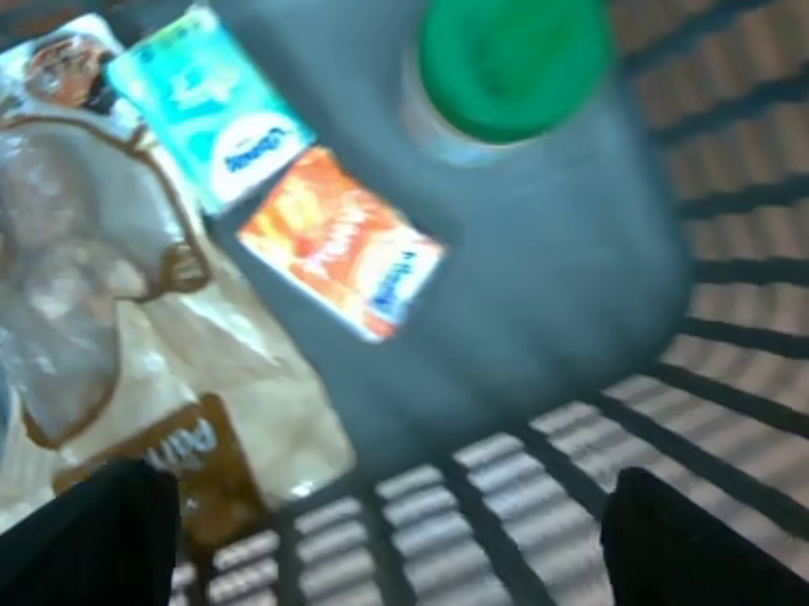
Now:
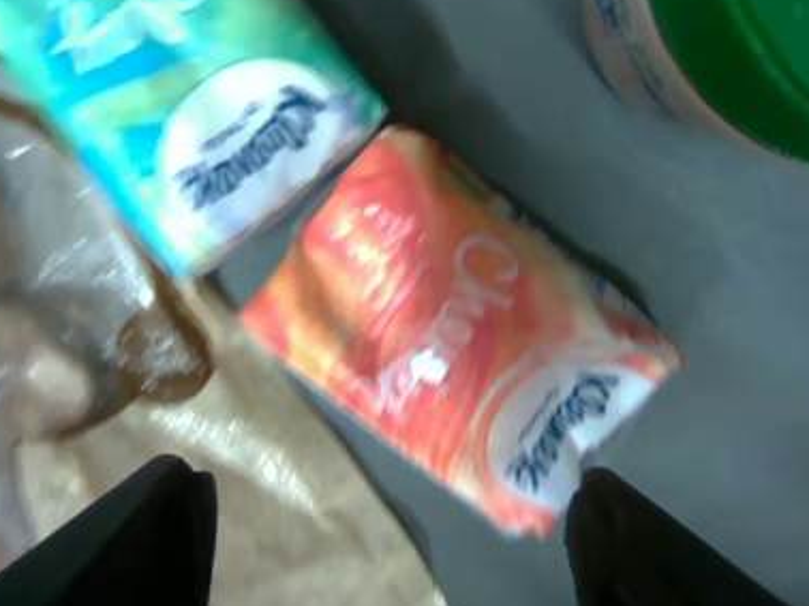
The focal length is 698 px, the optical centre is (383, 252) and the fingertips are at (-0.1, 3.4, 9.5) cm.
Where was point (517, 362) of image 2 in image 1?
[376, 244]
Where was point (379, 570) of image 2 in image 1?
[302, 387]
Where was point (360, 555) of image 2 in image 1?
[292, 378]
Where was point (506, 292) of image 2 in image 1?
[369, 213]
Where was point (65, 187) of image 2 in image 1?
[134, 178]
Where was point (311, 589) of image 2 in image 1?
[269, 392]
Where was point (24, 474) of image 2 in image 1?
[119, 315]
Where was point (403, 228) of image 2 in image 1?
[321, 187]
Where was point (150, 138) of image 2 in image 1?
[210, 140]
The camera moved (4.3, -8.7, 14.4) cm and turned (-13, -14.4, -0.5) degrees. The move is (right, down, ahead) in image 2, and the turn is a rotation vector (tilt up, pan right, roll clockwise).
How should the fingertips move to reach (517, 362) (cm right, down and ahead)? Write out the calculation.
In image 1: (376, 244)
Lens distortion: small
With the camera's turn undone = (376, 244) rotated by (13, 14.4, 0.5) degrees = (559, 80)
Disparity in y = 80 - 362 = -282 px
Pixels from centre = 80 - 252 = -172 px
Depth = (focal length × move down - pixels from centre × move ahead) / disparity = (698 × (-8.7) - (-172) × 14.4) / (-282) = (-6072.6 - (-2476.8)) / (-282) = -3595.8 / (-282) = 12.8 cm
Right of the camera = (x - centre x) × depth / focal length = (517 - 383) × 12.8 / 698 = 2.5 cm
Down from the camera = (y - centre y) × depth / focal length = (362 - 252) × 12.8 / 698 = 2.0 cm
Offset = (right, down, depth) - fingertips = (2.5, 2.0, 12.8) - (-0.1, 3.4, 9.5) = (2.6, -1.4, 3.3) cm
Between the fingers? no
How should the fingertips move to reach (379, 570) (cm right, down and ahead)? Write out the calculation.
In image 1: (302, 387)
Lens distortion: small
With the camera's turn undone = (302, 387) rotated by (13, 14.4, 0.5) degrees = (479, 226)
Disparity in y = 226 - 570 = -344 px
Pixels from centre = 226 - 252 = -26 px
Depth = (focal length × move down - pixels from centre × move ahead) / disparity = (698 × (-8.7) - (-26) × 14.4) / (-344) = (-6072.6 - (-374.4)) / (-344) = -5698.2 / (-344) = 16.6 cm
Right of the camera = (x - centre x) × depth / focal length = (379 - 383) × 16.6 / 698 = -0.1 cm
Down from the camera = (y - centre y) × depth / focal length = (570 - 252) × 16.6 / 698 = 7.6 cm
Offset = (right, down, depth) - fingertips = (-0.1, 7.6, 16.6) - (-0.1, 3.4, 9.5) = (0.0, 4.2, 7.1) cm
Between the fingers? no
